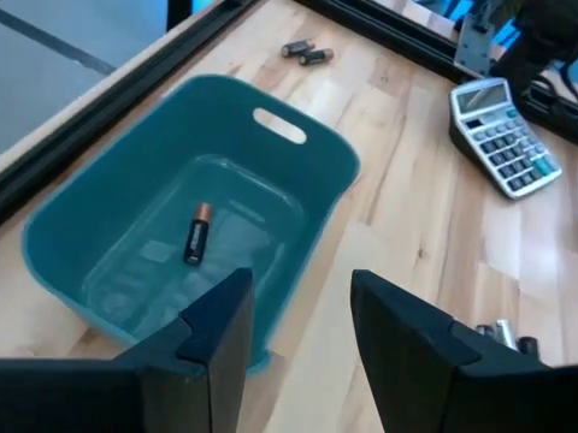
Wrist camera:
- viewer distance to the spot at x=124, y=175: 10 in
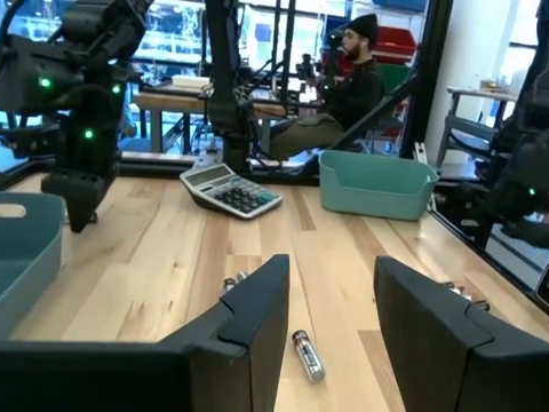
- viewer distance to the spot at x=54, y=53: 16 in
